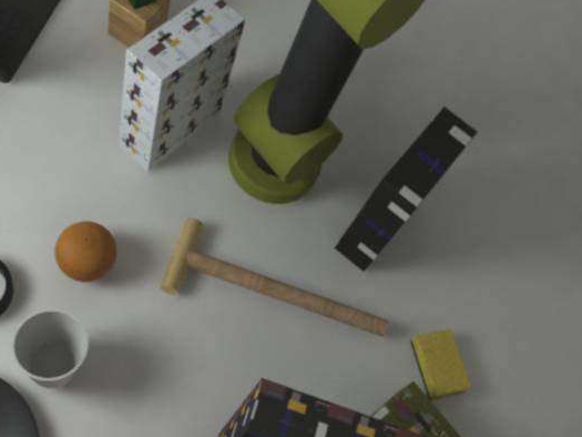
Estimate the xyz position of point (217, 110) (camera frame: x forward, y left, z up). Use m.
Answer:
(1.214, 0.112, 0.165)

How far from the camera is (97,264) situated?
1.02 m

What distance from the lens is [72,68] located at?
1.21 meters

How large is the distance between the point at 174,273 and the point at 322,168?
304mm

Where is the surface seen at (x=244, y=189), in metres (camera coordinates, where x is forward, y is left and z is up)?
(1.178, 0.069, 0.044)

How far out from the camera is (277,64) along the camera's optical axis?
4.288ft

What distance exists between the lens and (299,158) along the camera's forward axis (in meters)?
1.07

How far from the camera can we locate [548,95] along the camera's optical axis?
1.42 metres

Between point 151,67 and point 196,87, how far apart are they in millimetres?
111

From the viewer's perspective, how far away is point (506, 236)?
126.3 cm

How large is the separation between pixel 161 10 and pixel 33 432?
2.097ft

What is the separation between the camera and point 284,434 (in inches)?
29.98

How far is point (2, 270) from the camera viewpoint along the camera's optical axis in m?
1.02

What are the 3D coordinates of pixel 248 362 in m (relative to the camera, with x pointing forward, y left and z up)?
(1.074, 0.057, -0.194)

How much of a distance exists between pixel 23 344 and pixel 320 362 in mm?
395

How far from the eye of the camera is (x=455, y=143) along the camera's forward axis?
1.05 metres
